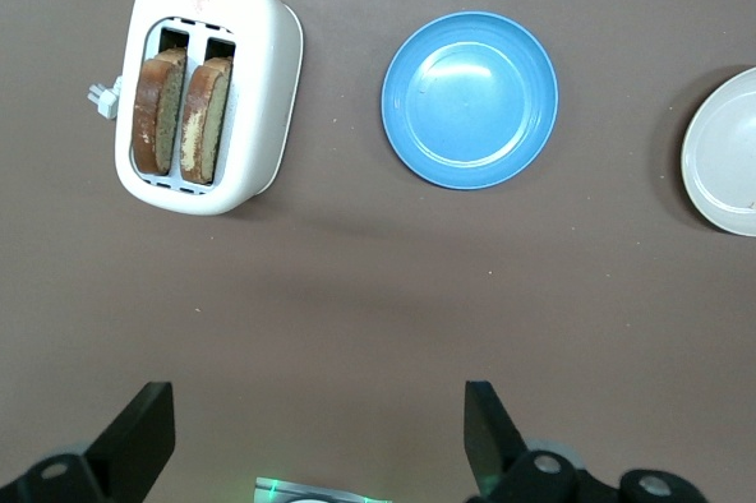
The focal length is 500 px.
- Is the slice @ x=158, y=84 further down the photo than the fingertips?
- No.
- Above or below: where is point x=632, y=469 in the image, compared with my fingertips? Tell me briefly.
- Point x=632, y=469 appears below the fingertips in the image.
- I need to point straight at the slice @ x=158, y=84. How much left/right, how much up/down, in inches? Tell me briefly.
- 5.6 inches left and 5.4 inches up, then it's aligned.
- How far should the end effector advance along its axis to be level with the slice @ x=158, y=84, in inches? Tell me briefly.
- About 9.4 inches along the axis.
